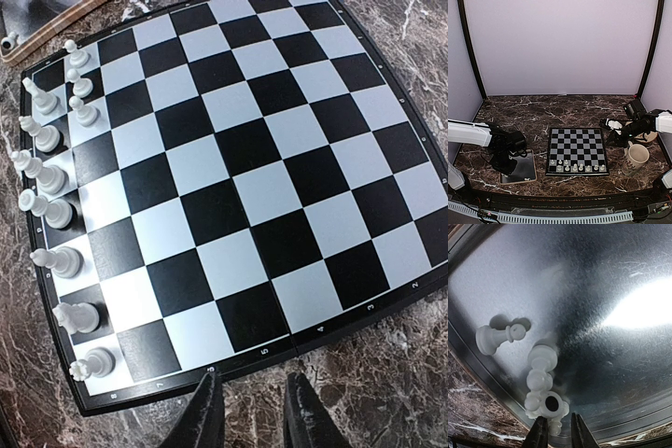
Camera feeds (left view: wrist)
Q: distance camera the board near column 243, row 177
(Unit: cm)
A: 18.6 centimeters
Q: Measure how far the board near column 243, row 177 sits above or below the gripper's centerline in the wrist view. (Unit: cm)
A: up 3.2 centimeters
Q: side-to-side offset of the board near column 243, row 177 from fingertips
(Unit: cm)
A: left 0.6 centimeters
